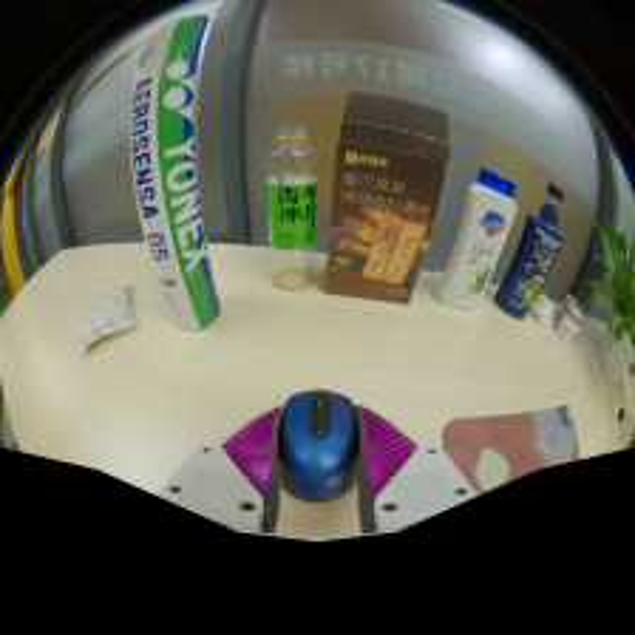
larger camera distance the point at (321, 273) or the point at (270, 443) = point at (321, 273)
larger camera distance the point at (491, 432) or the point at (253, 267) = point at (253, 267)
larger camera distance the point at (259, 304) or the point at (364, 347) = point at (259, 304)
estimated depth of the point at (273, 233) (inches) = 11.4
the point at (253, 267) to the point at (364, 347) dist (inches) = 8.6
